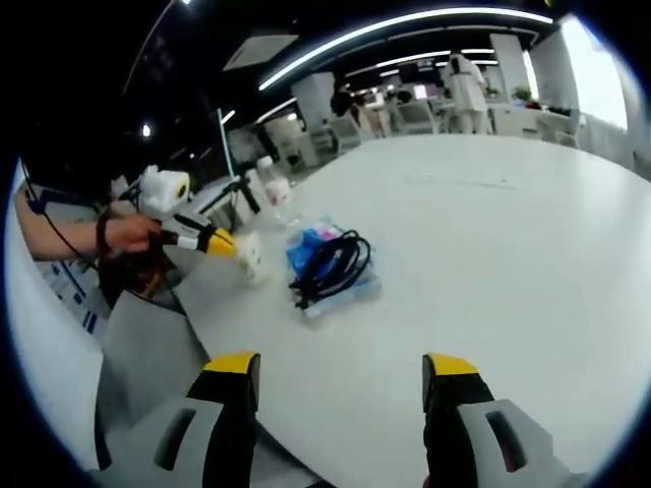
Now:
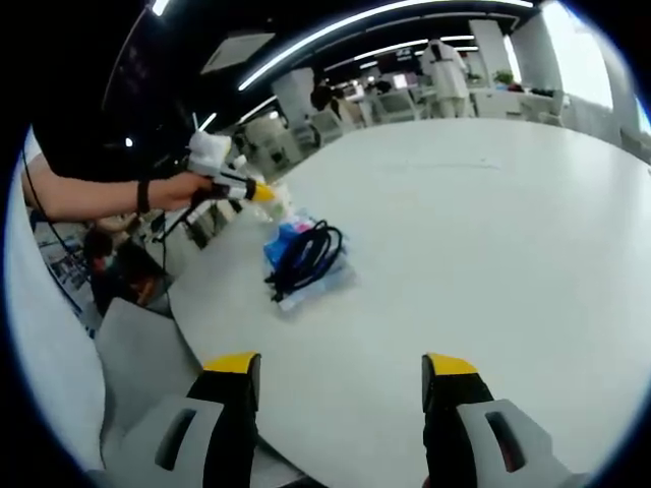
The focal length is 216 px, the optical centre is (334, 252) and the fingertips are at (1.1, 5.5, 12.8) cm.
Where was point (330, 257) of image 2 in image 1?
[359, 268]
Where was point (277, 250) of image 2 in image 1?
[301, 256]
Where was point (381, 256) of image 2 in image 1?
[407, 269]
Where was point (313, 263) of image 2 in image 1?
[342, 273]
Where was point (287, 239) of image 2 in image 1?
[312, 245]
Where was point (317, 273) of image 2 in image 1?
[345, 283]
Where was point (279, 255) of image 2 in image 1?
[303, 261]
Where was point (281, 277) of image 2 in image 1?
[306, 284]
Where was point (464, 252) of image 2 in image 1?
[484, 270]
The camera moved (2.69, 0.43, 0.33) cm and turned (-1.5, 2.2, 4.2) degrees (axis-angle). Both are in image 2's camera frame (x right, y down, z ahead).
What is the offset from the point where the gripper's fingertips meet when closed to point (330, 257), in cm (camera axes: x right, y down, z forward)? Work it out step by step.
In image 1: (359, 268)
Lens distortion: small
Corrected for the turn = (359, 268) rotated by (1.5, -2.2, -4.2) degrees = (351, 261)
Parallax in x = 351 - 330 = 21 px
Pixels from centre = 351 - 334 = 17 px
Depth = (focal length * move right - pixels from centre * move ahead) / parallax = (216 * 2.69 - 17 * 0.33) / 21 = (581.04 - 5.61) / 21 = 575.43 / 21 = 27.4 cm
Right of the camera = (x - centre x) * depth / focal length = (330 - 334) * 27.4 / 216 = -0.5 cm
Down from the camera = (y - centre y) * depth / focal length = (257 - 252) * 27.4 / 216 = 0.6 cm
From the fingertips = (right, down, depth) - fingertips = (-0.5, 0.6, 27.4) - (1.1, 5.5, 12.8) = (-1.6, -4.9, 14.6) cm
Is that point where the fingertips would close? no
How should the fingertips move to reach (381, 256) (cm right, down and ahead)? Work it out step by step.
In image 1: (407, 269)
Lens distortion: too large to triangulate
Depth ~ 28.4 cm
Right of the camera = (x - centre x) * depth / focal length = (381 - 334) * 28.4 / 216 = 6.2 cm
Down from the camera = (y - centre y) * depth / focal length = (256 - 252) * 28.4 / 216 = 0.5 cm
From the fingertips = (right, down, depth) - fingertips = (6.2, 0.5, 28.4) - (1.1, 5.5, 12.8) = (5.1, -5.0, 15.6) cm
Is that point where the fingertips would close? no
